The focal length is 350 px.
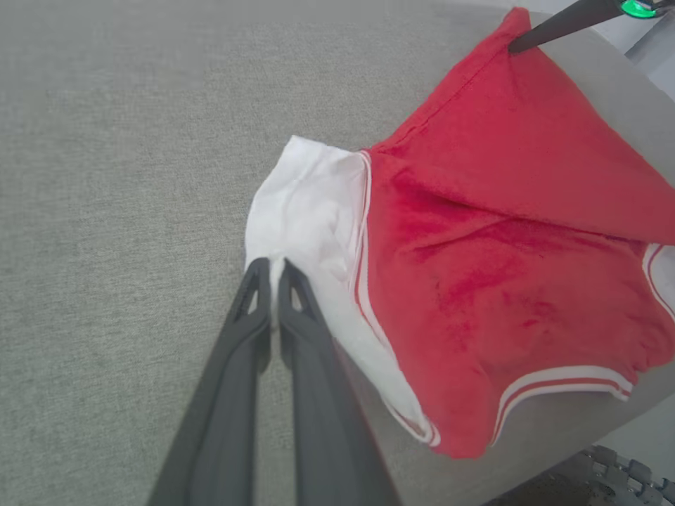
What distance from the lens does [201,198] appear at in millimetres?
206

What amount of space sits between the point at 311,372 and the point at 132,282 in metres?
0.151

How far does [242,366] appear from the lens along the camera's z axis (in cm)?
6.7

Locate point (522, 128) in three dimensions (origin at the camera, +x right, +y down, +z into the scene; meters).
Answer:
(0.174, -0.119, 0.343)

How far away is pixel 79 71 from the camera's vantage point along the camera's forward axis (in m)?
0.224

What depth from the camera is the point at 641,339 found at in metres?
0.279

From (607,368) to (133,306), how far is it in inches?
12.25

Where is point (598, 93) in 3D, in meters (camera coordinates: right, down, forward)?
(0.311, -0.192, 0.433)

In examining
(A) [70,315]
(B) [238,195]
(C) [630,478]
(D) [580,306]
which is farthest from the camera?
(C) [630,478]

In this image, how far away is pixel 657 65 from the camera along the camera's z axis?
0.999m

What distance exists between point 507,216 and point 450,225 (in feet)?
0.182

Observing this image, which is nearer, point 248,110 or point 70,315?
point 70,315

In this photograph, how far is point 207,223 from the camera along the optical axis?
20.1 centimetres

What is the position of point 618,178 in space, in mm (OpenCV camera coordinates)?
(268, -71, 353)

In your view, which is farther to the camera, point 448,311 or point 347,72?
point 347,72

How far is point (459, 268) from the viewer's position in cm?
24.6

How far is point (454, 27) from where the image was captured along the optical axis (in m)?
0.414

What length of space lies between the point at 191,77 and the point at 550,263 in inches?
12.15

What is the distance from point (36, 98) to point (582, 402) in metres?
0.431

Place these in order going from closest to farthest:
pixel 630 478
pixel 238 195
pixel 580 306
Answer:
pixel 238 195
pixel 580 306
pixel 630 478

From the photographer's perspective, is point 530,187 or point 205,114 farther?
point 530,187

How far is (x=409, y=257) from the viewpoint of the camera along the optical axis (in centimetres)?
23.5

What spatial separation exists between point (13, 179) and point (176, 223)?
0.100 metres
